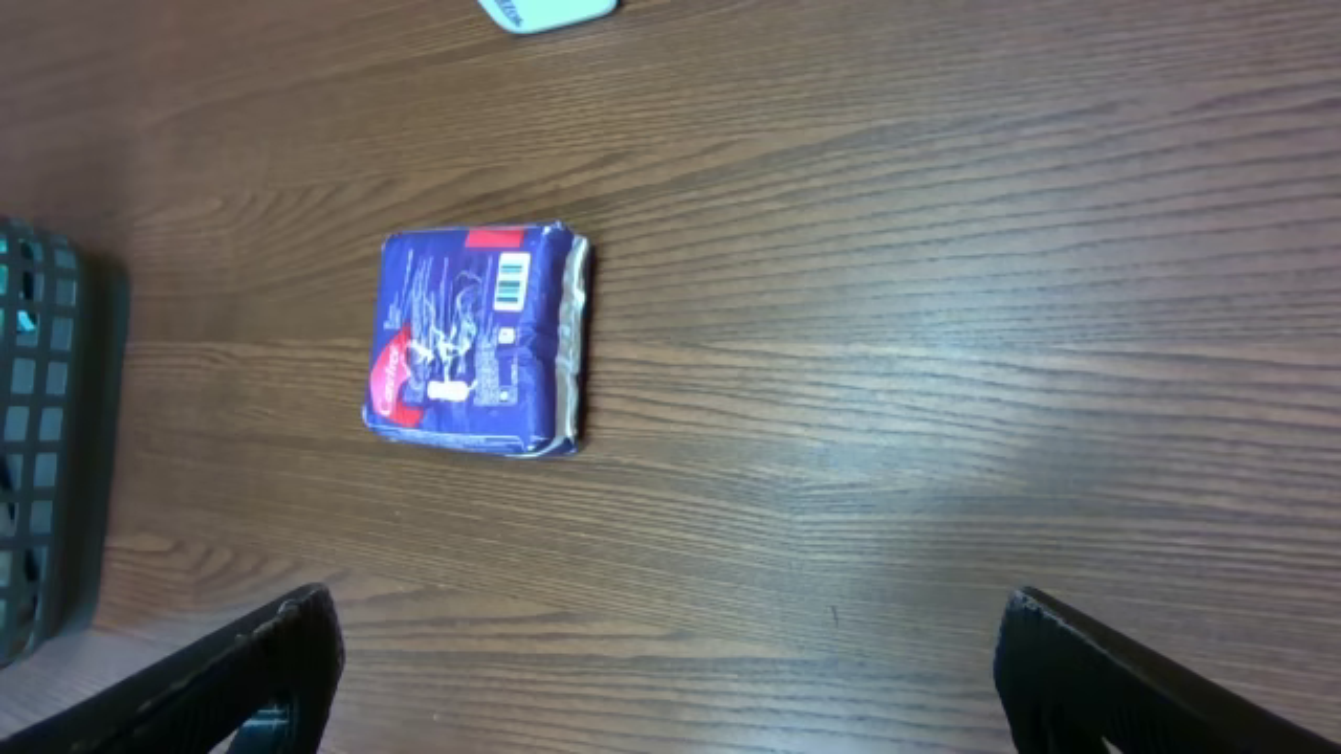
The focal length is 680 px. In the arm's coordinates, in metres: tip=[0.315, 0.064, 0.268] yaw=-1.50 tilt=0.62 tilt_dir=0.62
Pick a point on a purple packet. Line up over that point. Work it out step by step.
Purple packet: at (482, 292)
Where the gripper would land: (855, 488)
Error right in the picture ≈ -0.196 m
Error up in the picture ≈ 0.106 m
Picture right, in the arm's axes = (cos(yaw), sin(yaw)) = (cos(-1.50), sin(-1.50)) = (0.071, -0.997)
Picture up, in the arm's axes = (-sin(yaw), cos(yaw)) = (0.997, 0.071)
Move = error right × picture right + error up × picture up = -0.196 × (0.071, -0.997) + 0.106 × (0.997, 0.071) = (0.092, 0.203) m
Goal = tip + move = (0.315, 0.064) + (0.092, 0.203) = (0.407, 0.267) m
Distance to move = √(0.092² + 0.203²) = 0.223 m
Lined up before moving (within 0.02 m)? 0.223 ≥ 0.02, so no
